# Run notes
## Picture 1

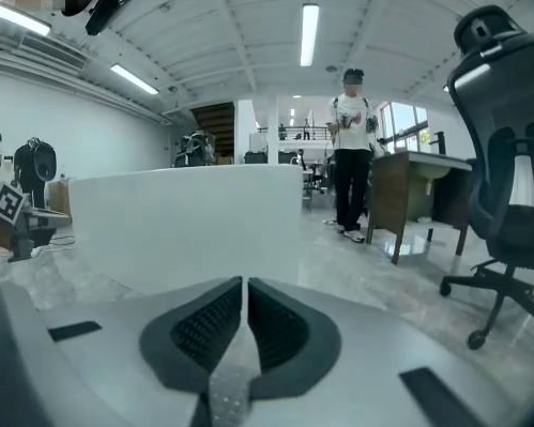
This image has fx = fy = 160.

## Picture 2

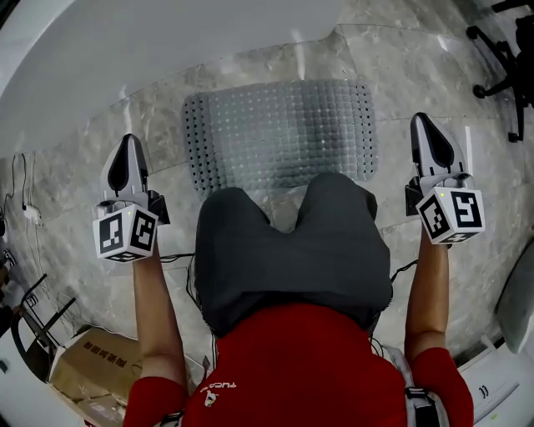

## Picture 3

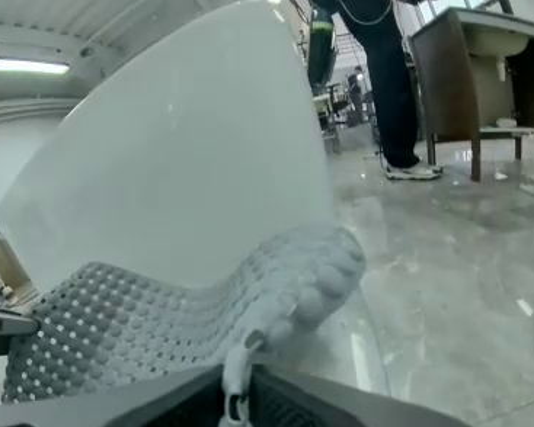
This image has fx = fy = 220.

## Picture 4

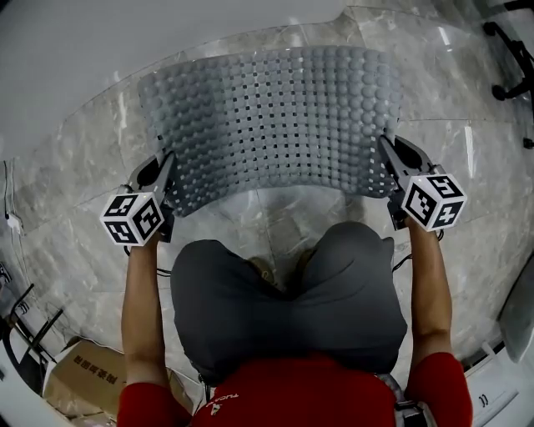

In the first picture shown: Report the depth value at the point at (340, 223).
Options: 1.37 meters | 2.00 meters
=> 2.00 meters
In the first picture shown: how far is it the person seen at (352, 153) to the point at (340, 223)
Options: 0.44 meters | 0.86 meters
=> 0.86 meters
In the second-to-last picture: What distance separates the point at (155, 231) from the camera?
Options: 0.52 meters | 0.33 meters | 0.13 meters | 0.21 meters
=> 0.52 meters
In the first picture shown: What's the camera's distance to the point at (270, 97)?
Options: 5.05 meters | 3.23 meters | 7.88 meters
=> 3.23 meters
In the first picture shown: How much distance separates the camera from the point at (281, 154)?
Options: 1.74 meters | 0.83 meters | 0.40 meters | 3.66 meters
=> 3.66 meters
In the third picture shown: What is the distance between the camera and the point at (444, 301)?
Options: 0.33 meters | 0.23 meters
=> 0.33 meters
